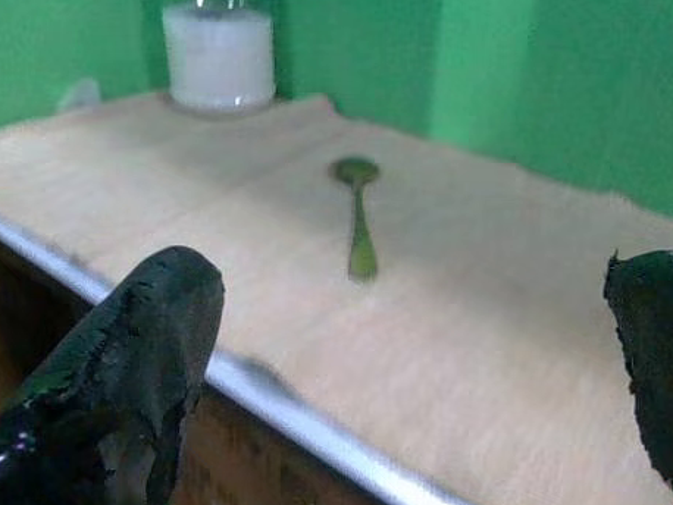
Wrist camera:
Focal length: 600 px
Looking at this photo, what's the depth of the point at (138, 275)? Roughly is fine. Write numbers in words.
Answer: eight centimetres
Looking at this photo, what's the depth of the point at (397, 278)? Roughly is fine. Write numbers in words.
Answer: thirty-seven centimetres
Looking at this photo, what's the depth of the point at (178, 38)? Roughly is fine. Write numbers in words.
Answer: fifty-seven centimetres
Looking at this photo, what's the depth of the point at (18, 267)? Roughly is fine. Write numbers in words.
Answer: forty centimetres
